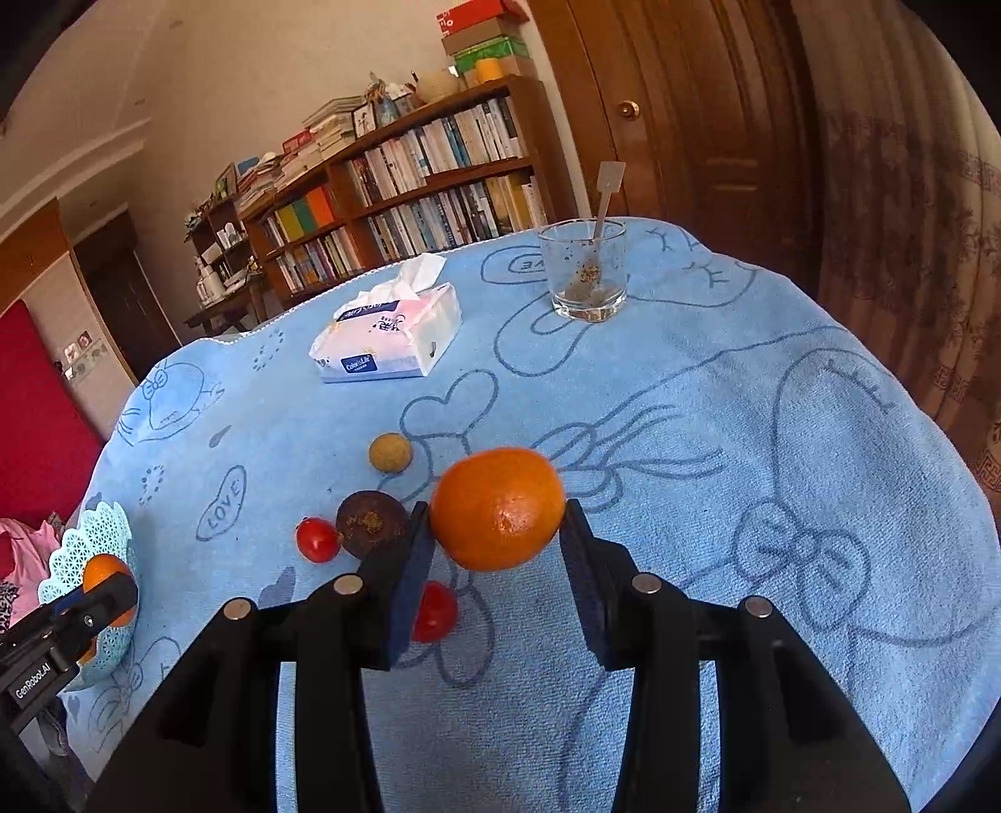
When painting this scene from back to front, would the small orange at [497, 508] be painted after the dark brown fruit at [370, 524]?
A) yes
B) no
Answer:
A) yes
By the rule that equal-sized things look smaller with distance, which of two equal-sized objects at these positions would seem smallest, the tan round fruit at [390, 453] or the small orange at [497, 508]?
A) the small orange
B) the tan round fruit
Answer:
B) the tan round fruit
